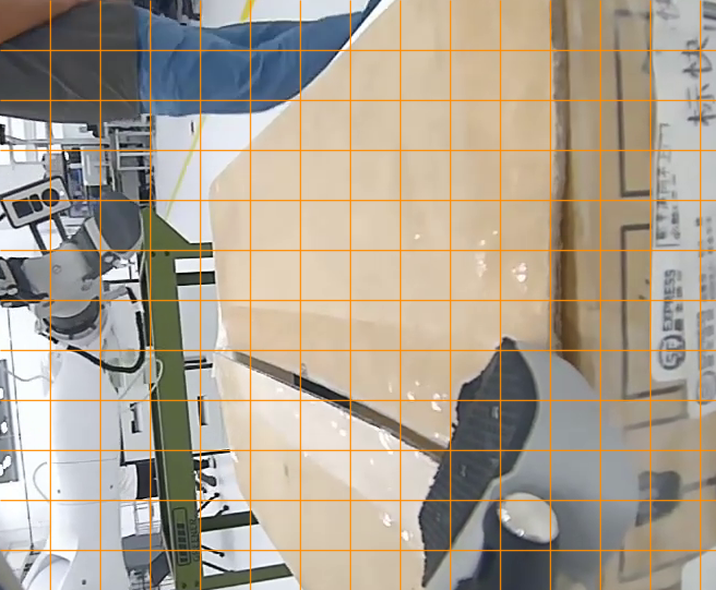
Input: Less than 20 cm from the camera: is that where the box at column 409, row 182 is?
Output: Yes
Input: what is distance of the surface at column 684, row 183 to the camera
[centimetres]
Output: 11.0
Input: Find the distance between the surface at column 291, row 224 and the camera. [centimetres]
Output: 22.1
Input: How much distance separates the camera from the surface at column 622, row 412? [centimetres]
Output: 10.5
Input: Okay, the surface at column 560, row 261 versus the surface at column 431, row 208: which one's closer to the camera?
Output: surface at column 560, row 261
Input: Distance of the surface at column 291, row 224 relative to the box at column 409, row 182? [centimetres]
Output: 9.0
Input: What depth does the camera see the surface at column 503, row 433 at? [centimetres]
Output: 8.6
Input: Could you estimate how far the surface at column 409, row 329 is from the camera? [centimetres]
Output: 14.9
